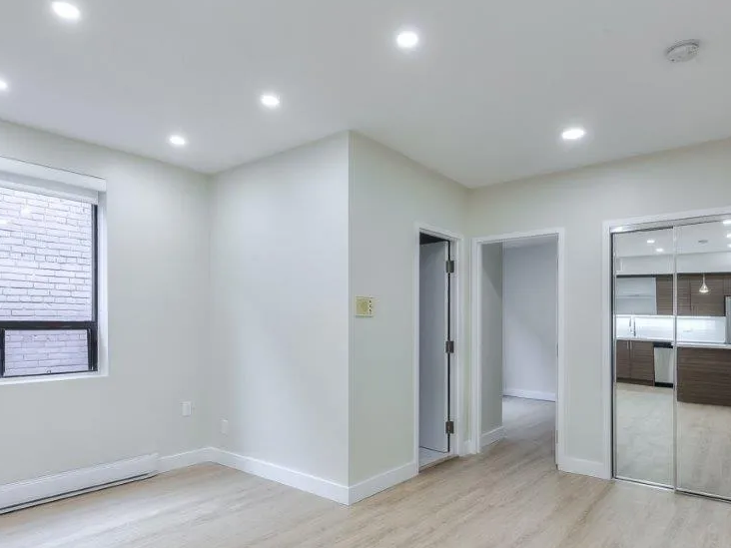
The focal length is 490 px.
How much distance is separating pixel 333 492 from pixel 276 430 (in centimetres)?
76

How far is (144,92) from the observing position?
3105 mm

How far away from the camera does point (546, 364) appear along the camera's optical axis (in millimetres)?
7940

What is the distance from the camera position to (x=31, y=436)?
350 centimetres

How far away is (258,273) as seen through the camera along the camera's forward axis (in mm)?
4241

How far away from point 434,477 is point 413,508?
2.34ft

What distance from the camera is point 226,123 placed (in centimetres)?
357

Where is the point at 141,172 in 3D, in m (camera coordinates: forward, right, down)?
(4.30, -1.93, -0.87)

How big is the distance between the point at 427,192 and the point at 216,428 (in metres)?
2.94

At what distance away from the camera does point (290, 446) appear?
3892 millimetres

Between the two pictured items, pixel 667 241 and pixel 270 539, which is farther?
pixel 667 241

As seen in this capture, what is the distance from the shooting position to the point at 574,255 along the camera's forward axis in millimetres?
4327

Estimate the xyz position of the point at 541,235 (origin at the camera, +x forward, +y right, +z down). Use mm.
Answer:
(4509, 1623, -350)

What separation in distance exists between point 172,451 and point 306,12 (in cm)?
372

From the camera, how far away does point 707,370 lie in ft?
12.0

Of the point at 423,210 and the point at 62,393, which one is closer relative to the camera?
the point at 62,393

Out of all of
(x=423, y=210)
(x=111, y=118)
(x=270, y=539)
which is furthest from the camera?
(x=423, y=210)

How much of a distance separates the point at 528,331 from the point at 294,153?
5687 mm

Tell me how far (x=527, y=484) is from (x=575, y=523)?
747 millimetres

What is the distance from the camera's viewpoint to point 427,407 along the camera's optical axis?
15.8ft

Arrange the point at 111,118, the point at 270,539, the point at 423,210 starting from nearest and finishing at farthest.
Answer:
the point at 270,539
the point at 111,118
the point at 423,210

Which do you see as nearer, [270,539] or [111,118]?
[270,539]

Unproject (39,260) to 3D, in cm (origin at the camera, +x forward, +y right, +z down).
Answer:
(377, -248, -10)
